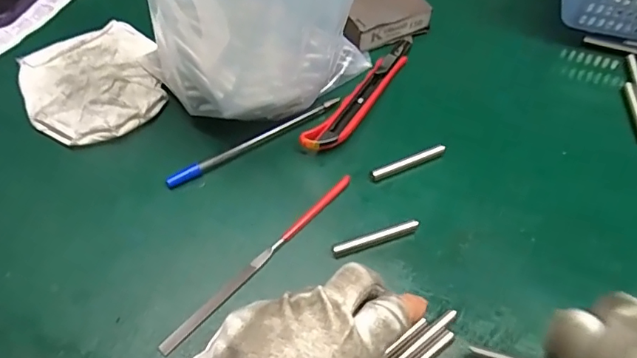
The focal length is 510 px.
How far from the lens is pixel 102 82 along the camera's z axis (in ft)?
1.28

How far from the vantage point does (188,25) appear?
30.6 centimetres

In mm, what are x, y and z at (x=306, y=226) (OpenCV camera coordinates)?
(-8, 31, 329)

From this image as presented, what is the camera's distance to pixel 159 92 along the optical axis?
0.39 m

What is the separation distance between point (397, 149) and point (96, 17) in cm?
30.3

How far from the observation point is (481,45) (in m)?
0.46

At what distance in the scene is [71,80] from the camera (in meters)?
0.40

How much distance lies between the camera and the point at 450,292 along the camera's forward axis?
1.015 feet

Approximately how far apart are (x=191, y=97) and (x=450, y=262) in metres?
0.21

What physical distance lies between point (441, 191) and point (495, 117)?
0.09 m

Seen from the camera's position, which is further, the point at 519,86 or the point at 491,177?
the point at 519,86

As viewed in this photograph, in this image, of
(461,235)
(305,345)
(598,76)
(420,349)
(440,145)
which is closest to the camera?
(305,345)

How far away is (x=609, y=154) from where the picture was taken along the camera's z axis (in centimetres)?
37.4

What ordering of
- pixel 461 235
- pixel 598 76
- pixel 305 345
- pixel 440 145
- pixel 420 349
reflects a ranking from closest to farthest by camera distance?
pixel 305 345, pixel 420 349, pixel 461 235, pixel 440 145, pixel 598 76

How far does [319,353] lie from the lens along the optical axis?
0.737 feet

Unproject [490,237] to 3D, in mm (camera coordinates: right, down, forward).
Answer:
(113, 39, 332)

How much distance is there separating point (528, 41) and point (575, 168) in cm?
15.0

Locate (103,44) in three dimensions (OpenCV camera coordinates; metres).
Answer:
(-0.180, -0.113, 0.422)

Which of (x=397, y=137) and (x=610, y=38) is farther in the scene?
(x=610, y=38)

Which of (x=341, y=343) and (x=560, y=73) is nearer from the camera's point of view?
(x=341, y=343)

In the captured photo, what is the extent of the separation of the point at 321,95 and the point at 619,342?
263mm

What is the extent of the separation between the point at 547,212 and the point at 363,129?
142 mm

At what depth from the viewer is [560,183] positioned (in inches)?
14.11
